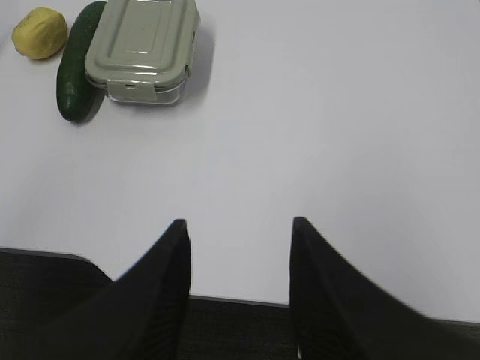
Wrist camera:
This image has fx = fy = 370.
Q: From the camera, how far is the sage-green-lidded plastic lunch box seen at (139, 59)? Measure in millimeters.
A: 367 mm.
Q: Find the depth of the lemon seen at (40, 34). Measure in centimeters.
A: 41.9 cm.
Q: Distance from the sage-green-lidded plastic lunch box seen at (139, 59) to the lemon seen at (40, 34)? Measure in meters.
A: 0.142 m.
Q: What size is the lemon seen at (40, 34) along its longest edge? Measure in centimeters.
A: 6.6 cm.
